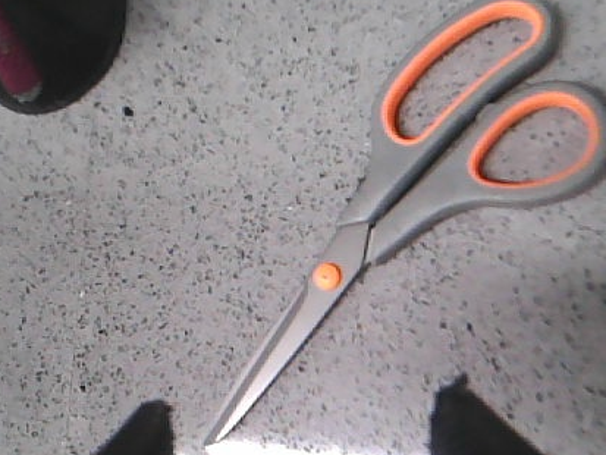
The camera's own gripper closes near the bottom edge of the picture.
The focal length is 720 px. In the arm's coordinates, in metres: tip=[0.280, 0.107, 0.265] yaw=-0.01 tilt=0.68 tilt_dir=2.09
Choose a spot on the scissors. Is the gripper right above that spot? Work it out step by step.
Scissors: at (423, 179)
Where the gripper would land: (470, 423)
Offset right in the picture ≈ -0.007 m
Offset up in the picture ≈ 0.085 m
Picture right, in the arm's axes = (cos(yaw), sin(yaw)) = (cos(-0.01), sin(-0.01)) = (1.000, -0.010)
Picture up, in the arm's axes = (-sin(yaw), cos(yaw)) = (0.010, 1.000)
Move = offset right × picture right + offset up × picture up = -0.007 × (1.000, -0.010) + 0.085 × (0.010, 1.000) = (-0.006, 0.085) m
Goal = tip + move = (0.280, 0.107) + (-0.006, 0.085) = (0.274, 0.192) m
Length of the move = √((-0.006)² + 0.085²) = 0.085 m
Lined up (within 0.02 m)? 0.085 ≥ 0.02, so no
